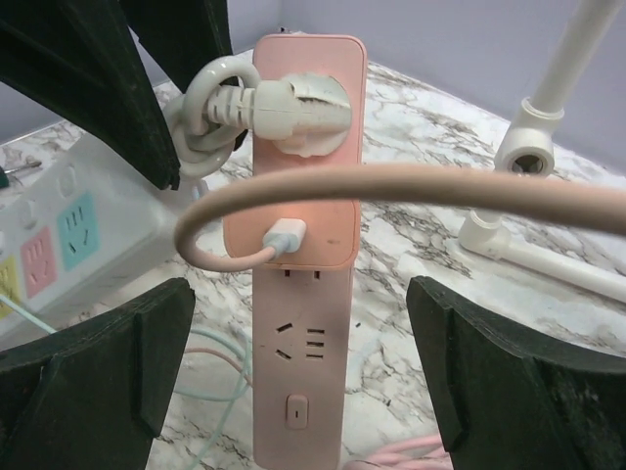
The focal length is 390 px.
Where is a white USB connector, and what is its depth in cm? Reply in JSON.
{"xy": [286, 235], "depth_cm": 13.4}
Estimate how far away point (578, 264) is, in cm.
39.5
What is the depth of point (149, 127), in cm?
12.8
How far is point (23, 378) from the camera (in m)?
0.064
